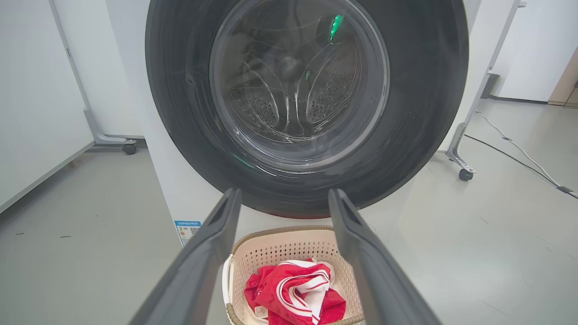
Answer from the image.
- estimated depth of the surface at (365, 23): 31.0 centimetres.
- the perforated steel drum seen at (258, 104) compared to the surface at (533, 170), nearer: The perforated steel drum seen at (258, 104).
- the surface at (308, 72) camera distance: 39.0 centimetres.
